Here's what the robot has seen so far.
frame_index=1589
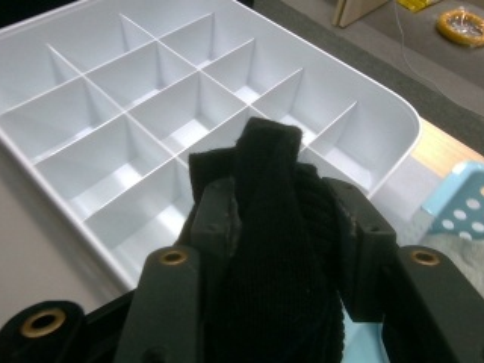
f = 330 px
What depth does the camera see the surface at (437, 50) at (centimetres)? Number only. 156.0
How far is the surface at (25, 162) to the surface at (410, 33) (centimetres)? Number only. 187.6
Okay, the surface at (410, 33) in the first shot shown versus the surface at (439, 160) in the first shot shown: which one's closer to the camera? surface at (439, 160) in the first shot shown
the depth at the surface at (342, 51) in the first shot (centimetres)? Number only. 150.6
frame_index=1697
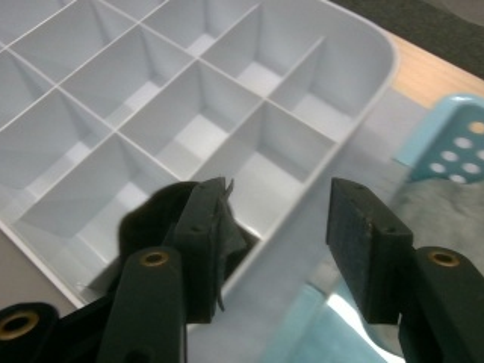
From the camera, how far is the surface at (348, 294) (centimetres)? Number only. 21.6
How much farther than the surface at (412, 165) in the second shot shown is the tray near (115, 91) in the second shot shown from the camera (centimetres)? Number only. 10.8
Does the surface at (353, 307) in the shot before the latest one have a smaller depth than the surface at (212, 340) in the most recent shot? Yes.
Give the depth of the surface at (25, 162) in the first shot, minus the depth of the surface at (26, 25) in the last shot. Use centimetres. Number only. -9.4
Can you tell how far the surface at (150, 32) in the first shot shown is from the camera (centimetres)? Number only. 36.1
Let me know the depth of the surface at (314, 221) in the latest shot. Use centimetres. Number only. 24.0
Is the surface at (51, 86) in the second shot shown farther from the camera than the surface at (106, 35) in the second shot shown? No.
